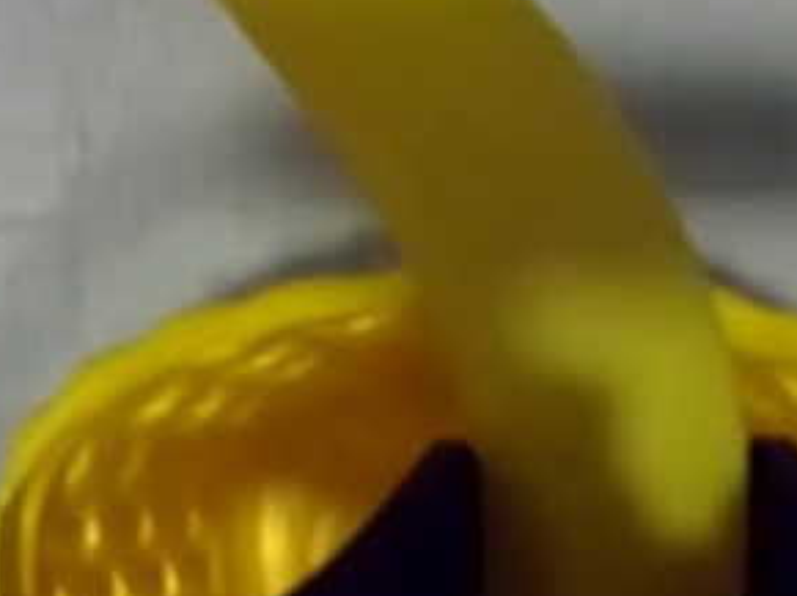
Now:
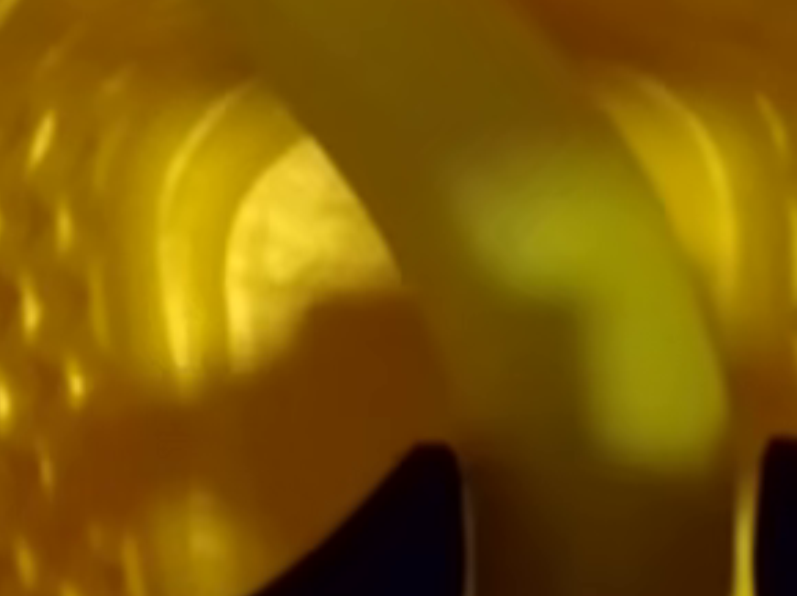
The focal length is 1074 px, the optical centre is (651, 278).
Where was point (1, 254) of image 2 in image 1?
[154, 552]
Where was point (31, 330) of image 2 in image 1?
out of view
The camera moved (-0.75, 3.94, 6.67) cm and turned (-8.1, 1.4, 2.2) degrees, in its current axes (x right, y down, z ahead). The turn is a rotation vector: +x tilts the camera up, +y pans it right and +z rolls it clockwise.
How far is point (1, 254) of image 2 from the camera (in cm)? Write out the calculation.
Match in image 1: (154, 552)
Lens distortion: too large to triangulate
Depth: about 15.3 cm
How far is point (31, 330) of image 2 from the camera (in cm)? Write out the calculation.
Match in image 1: out of view, so can't triangulate
Depth: about 16.2 cm
